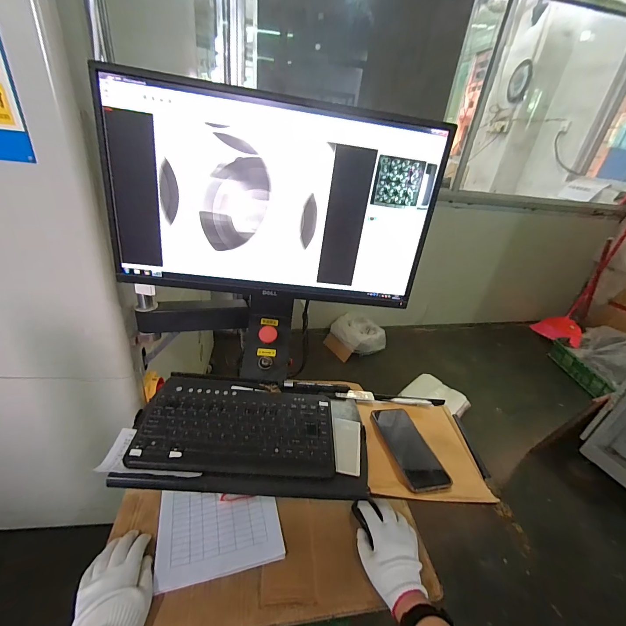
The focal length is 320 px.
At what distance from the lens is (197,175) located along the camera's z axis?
512 mm

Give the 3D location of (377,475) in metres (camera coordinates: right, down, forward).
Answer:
(0.102, 0.259, 0.504)

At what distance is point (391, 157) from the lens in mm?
522

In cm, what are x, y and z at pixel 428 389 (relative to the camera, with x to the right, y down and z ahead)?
(57.6, 38.2, 157.8)

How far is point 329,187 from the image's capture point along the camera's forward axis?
536 mm

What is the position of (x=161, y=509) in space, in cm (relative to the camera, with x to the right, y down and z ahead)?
(-28.6, 37.1, 59.7)

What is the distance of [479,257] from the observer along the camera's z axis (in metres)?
2.297

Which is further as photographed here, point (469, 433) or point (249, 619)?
point (469, 433)

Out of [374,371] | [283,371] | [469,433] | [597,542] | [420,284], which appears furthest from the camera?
[420,284]

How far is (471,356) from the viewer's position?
2.000 metres

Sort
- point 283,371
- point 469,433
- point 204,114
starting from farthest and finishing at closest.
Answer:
point 469,433 → point 283,371 → point 204,114

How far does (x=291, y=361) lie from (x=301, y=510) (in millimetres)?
297

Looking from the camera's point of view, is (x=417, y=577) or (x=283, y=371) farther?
(x=283, y=371)

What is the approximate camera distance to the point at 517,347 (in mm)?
2170

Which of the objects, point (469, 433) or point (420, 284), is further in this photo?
point (420, 284)

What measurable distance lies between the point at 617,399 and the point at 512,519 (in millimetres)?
654

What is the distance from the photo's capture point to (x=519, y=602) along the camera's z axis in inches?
41.83

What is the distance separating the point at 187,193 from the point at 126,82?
16.2 cm

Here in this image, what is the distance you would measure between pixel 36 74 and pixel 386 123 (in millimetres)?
539

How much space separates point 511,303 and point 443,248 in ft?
2.269

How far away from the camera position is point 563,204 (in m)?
1.995

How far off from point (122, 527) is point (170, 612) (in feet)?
0.550

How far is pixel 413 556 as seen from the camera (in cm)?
53.9
